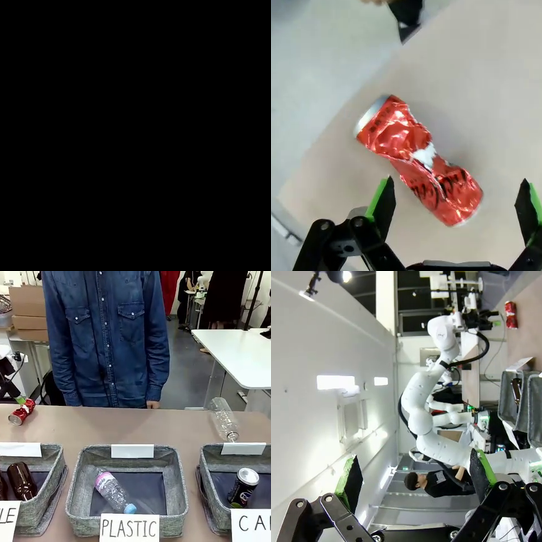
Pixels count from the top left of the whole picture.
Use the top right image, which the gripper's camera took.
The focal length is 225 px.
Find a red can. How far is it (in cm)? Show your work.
Pixel: (418, 163)
Edges: (369, 109), (474, 212)
Apparent span = √((474 − 369)² + (212 − 109)²) = 147 px
Actual span ≈ 12.6 cm
Depth = focal length × actual span ÷ apparent span = 225 × 12.6 ÷ 147 = 19.3 cm
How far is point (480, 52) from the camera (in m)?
0.222
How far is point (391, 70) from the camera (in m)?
0.215
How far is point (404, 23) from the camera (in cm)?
92.9
